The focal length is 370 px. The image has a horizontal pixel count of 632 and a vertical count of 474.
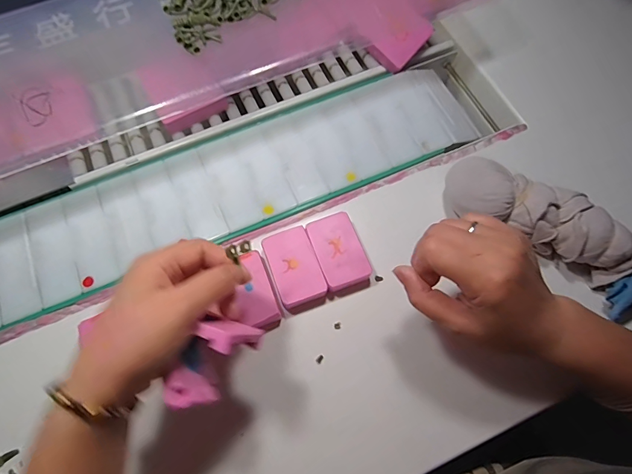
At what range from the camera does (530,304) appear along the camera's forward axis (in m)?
0.251

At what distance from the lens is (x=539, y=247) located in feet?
1.232

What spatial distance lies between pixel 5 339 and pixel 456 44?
2.003ft

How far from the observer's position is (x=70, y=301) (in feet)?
1.171

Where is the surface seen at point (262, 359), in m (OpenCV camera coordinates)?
(-0.050, 0.112, 0.340)

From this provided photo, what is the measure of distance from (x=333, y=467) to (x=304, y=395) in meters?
0.062

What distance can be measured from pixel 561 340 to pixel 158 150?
0.422 meters

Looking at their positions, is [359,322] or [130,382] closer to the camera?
[130,382]

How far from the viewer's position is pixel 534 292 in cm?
25.2

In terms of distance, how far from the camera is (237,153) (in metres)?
0.413

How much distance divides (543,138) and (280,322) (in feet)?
2.345

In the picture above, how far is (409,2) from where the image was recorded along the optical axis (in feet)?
1.474

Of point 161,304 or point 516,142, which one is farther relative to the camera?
point 516,142

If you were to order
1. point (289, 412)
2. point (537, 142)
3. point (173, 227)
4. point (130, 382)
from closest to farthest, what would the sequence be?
point (130, 382)
point (289, 412)
point (173, 227)
point (537, 142)

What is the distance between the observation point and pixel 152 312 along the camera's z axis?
0.213 meters

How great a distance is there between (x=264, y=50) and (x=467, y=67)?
262mm

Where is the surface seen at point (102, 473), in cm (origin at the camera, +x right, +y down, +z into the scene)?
(-11.9, 13.1, 20.2)

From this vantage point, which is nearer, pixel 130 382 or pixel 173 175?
pixel 130 382

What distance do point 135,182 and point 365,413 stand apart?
33.0 cm

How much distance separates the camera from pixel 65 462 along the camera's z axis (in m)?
0.190

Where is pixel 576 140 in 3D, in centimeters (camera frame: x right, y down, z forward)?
(50.5, -18.7, 74.6)

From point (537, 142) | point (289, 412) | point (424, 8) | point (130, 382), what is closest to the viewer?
point (130, 382)

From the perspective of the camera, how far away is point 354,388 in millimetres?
341
